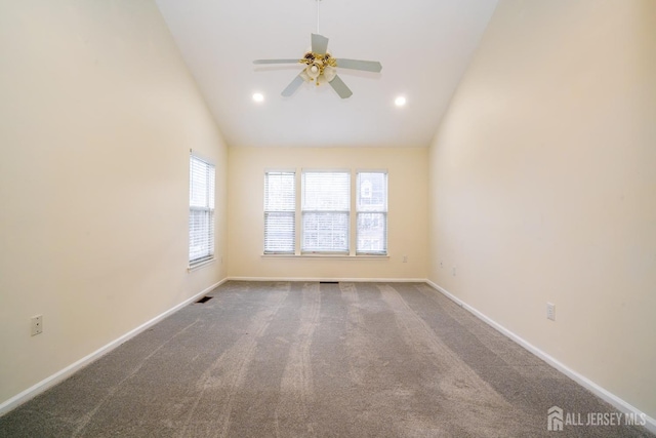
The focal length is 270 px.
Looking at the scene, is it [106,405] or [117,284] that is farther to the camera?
[117,284]

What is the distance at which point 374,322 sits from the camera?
2975 mm

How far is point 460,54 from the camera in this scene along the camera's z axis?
133 inches

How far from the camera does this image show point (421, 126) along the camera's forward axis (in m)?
4.48

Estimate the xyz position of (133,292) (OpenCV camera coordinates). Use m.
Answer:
(-1.83, 0.69, 2.57)

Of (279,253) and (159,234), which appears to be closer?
(159,234)

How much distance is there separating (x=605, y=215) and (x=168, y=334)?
3.54m

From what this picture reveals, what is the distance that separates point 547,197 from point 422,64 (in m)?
2.32

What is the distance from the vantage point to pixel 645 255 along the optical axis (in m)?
1.48

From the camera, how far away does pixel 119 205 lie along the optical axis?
2.38m

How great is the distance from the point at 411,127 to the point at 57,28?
4167mm

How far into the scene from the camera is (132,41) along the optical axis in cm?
256

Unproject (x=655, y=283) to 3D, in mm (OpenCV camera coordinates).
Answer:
(1706, 336, 1426)

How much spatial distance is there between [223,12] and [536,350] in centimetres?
443

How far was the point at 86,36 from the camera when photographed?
6.78ft

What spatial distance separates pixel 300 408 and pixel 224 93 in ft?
12.8

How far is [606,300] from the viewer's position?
1.68 m

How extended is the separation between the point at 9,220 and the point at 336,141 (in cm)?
405

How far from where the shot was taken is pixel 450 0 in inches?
113

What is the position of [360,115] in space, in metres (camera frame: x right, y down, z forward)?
(0.50, -1.62, 4.27)

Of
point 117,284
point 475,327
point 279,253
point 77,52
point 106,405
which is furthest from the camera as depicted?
point 279,253

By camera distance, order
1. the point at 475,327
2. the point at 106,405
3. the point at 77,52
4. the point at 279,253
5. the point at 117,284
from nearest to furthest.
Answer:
the point at 106,405 < the point at 77,52 < the point at 117,284 < the point at 475,327 < the point at 279,253
